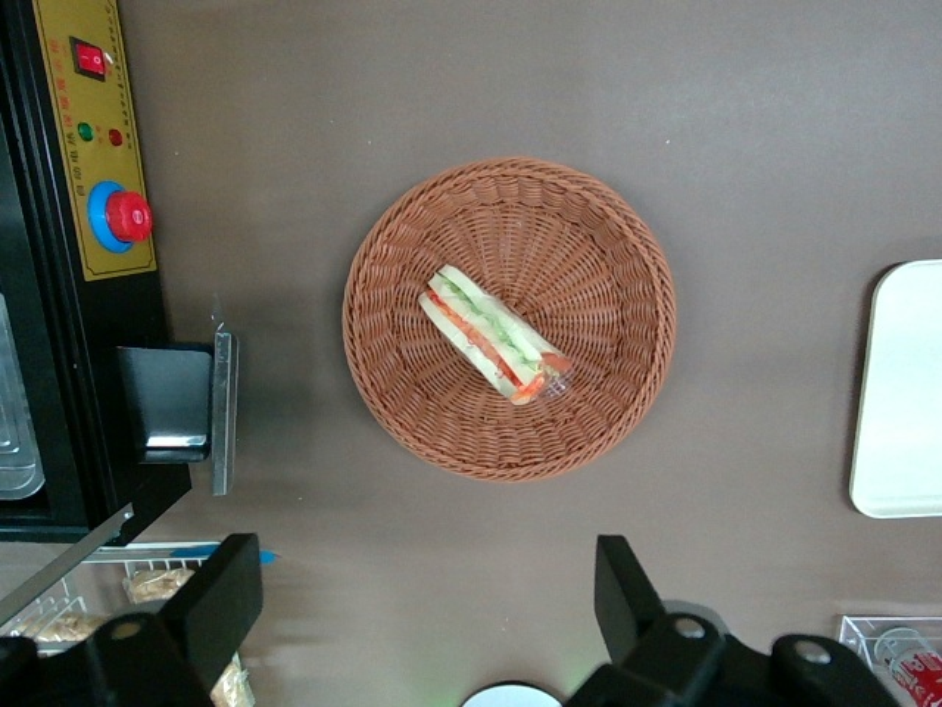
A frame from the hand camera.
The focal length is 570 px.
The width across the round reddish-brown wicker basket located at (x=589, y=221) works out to two hundred ninety-one millimetres.
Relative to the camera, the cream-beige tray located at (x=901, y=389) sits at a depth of five hundred fifty-three millimetres.
